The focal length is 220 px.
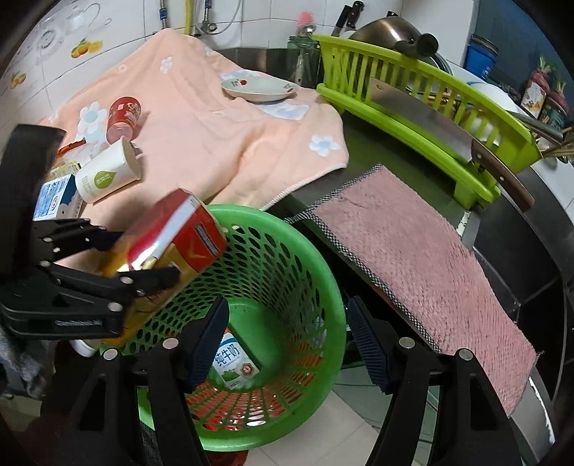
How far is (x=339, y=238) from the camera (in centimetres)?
21.7

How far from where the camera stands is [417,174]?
30.0cm

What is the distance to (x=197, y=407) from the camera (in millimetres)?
201

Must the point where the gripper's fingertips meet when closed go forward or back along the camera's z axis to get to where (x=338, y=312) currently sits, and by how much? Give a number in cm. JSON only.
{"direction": "forward", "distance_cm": 7.1}

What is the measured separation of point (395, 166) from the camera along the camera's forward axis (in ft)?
0.986

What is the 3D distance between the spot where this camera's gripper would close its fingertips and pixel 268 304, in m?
0.289

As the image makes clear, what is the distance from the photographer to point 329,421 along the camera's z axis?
0.597 meters

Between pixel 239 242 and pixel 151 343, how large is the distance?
0.642 feet

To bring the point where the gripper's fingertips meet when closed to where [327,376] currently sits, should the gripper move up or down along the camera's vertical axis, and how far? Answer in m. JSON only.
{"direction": "down", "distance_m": 0.080}

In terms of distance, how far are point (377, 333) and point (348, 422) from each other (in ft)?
2.691

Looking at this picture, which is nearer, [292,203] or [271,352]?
[292,203]

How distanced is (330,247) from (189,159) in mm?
216

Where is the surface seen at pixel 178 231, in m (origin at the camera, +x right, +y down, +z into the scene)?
(-0.078, -0.009, 0.146)

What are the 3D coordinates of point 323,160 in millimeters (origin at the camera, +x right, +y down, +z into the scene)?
(46, -103, 256)

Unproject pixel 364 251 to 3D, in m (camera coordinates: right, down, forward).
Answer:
(0.076, 0.007, 0.206)

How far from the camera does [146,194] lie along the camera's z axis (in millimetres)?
226

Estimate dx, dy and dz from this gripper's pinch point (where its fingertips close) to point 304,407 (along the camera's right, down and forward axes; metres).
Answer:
(0.014, 0.102, 0.021)

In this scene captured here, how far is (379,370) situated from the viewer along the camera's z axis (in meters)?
0.069

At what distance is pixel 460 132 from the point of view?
19.9 centimetres

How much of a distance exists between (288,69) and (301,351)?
2.304ft

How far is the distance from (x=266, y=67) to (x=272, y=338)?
70.5cm

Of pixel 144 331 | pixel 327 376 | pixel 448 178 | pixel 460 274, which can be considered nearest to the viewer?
pixel 327 376

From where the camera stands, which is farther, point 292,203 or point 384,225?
point 292,203

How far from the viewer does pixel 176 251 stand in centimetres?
14.7

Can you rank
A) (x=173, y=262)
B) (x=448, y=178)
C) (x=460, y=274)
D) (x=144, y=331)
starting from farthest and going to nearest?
(x=448, y=178)
(x=144, y=331)
(x=460, y=274)
(x=173, y=262)

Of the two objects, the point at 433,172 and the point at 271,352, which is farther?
the point at 271,352

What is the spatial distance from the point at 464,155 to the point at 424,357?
30.5 centimetres
